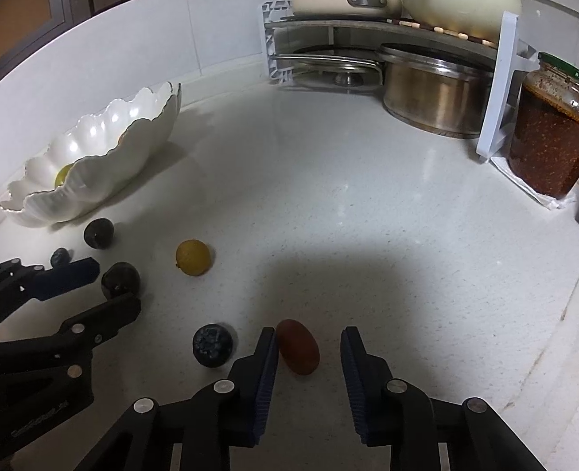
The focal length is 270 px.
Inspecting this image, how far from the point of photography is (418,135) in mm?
279

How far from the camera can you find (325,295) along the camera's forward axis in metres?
0.15

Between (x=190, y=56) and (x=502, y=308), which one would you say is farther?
(x=190, y=56)

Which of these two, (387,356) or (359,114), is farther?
(359,114)

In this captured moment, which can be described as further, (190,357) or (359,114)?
(359,114)

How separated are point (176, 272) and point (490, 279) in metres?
0.21

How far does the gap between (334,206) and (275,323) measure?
3.89 inches

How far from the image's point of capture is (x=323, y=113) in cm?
33.2

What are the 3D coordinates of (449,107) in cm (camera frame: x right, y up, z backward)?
(17.9, 15.2, -25.0)

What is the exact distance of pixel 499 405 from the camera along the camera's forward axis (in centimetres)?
8.7

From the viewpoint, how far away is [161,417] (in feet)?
0.20

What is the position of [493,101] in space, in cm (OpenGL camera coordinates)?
(17.8, 12.7, -17.2)

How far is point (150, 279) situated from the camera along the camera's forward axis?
0.17m

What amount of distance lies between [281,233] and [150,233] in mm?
110

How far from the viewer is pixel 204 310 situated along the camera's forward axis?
150 mm

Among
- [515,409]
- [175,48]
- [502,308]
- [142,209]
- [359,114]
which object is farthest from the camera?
[175,48]

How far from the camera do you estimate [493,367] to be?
0.10m

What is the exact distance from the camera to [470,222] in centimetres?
17.6

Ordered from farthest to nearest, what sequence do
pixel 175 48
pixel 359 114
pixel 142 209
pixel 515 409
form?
pixel 175 48, pixel 359 114, pixel 142 209, pixel 515 409

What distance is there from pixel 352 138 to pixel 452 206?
13.3cm

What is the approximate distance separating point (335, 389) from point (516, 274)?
0.479ft

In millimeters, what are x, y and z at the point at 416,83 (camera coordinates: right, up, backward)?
(139, 178, -253)

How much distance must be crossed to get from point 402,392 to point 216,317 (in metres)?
0.11
